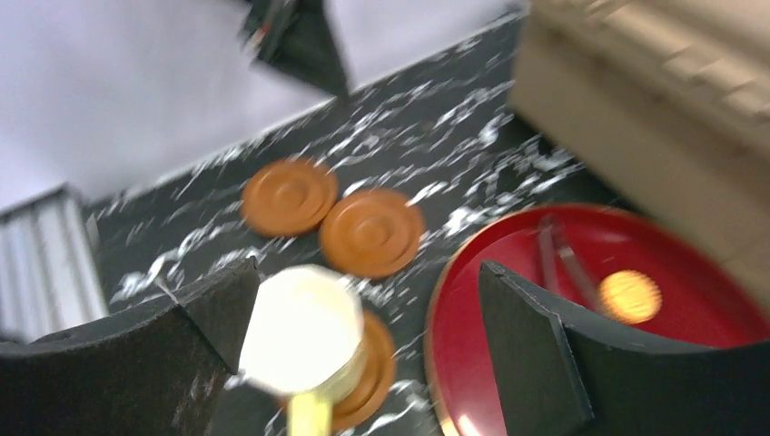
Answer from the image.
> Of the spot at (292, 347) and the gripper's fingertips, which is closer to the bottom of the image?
the spot at (292, 347)
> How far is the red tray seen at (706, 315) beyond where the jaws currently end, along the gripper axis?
82 mm
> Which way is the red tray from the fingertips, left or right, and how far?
313 mm to the right
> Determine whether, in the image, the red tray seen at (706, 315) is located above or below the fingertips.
below
